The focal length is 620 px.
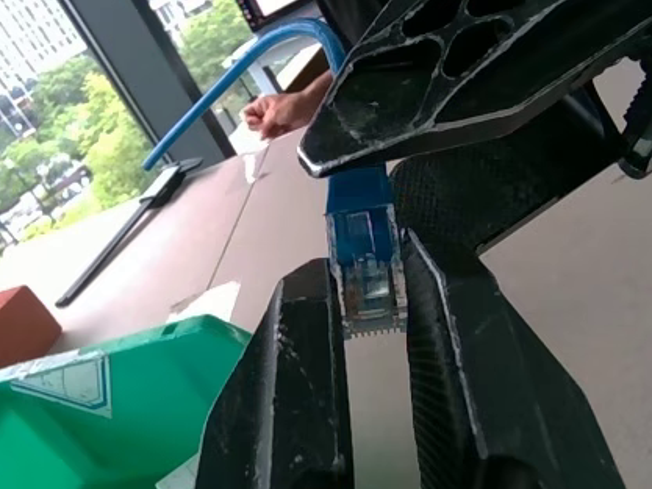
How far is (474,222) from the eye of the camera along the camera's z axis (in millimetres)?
128

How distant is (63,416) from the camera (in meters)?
0.307

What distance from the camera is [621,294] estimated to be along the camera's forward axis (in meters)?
0.265

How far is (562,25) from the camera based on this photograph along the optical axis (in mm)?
88

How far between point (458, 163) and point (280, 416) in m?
0.078

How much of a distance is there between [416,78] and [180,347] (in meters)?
0.193

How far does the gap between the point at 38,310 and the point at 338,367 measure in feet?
1.684

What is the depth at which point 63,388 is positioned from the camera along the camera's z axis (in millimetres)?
294

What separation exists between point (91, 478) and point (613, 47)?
0.321 metres

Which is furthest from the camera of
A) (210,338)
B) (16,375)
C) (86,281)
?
(86,281)

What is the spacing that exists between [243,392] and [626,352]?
0.214 m

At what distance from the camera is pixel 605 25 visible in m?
0.089

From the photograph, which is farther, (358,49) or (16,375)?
(16,375)

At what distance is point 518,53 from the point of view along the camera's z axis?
0.287 feet

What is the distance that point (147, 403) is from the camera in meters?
0.285

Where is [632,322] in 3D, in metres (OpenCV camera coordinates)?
(0.123, 0.031, 0.250)

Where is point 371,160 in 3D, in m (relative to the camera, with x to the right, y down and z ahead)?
(0.007, -0.013, 0.097)

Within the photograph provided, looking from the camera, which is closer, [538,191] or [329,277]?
[329,277]

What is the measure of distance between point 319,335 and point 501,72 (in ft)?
0.153

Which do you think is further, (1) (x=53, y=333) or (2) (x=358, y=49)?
(1) (x=53, y=333)

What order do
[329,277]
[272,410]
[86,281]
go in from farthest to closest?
1. [86,281]
2. [329,277]
3. [272,410]

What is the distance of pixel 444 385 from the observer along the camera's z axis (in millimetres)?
67

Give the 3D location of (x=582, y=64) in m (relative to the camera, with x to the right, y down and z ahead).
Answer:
(0.036, -0.026, 0.088)
